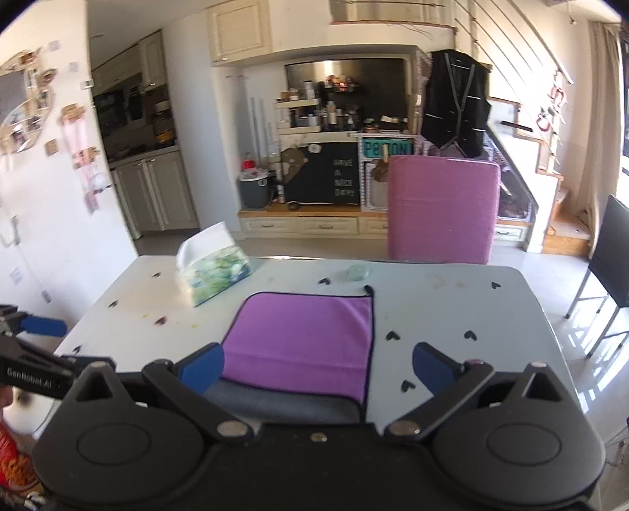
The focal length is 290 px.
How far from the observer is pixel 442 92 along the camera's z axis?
4.826 ft

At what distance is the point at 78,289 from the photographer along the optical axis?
96.9cm

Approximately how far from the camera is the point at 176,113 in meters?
1.876

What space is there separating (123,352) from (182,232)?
2420 mm

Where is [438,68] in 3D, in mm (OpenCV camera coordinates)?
(723, -1261, 1394)

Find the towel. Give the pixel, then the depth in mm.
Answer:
(302, 337), 556 mm

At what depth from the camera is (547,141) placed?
4.900 feet

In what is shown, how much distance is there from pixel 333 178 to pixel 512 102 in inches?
57.55

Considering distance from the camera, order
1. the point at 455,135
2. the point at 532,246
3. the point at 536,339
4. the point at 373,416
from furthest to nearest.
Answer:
1. the point at 532,246
2. the point at 455,135
3. the point at 536,339
4. the point at 373,416

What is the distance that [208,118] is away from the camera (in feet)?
6.195

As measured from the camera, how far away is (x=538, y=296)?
159.7cm

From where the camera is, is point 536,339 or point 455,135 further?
point 455,135

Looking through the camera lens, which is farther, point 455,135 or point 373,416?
point 455,135

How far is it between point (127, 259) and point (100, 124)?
2.535m

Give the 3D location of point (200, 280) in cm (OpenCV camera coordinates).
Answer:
(-28.3, 2.1, 64.1)

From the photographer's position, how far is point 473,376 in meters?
0.075

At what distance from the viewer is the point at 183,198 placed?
7.833ft

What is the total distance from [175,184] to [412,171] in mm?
1981
